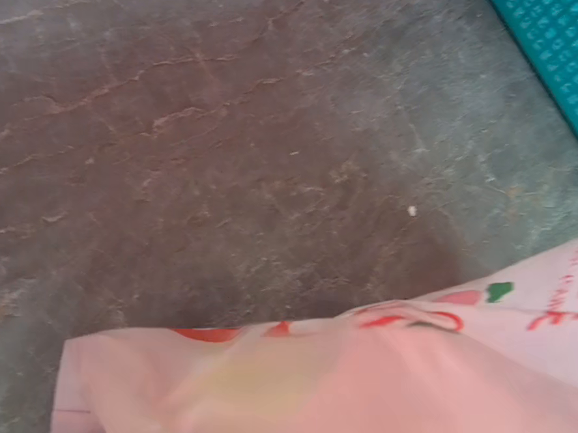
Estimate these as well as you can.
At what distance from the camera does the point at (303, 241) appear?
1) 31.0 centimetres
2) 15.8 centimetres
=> 1
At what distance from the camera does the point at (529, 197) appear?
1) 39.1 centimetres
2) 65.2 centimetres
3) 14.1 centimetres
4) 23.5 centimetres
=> 1
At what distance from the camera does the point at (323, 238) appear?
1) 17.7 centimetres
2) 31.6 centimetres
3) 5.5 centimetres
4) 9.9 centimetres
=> 2
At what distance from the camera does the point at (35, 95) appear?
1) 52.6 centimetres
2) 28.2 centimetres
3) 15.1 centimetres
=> 2
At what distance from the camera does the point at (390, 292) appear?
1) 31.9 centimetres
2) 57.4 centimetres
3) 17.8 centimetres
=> 1
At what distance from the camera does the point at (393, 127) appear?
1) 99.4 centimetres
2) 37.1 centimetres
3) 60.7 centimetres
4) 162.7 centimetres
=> 2
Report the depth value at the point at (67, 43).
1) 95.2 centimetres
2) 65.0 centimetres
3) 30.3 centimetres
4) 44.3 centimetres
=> 3
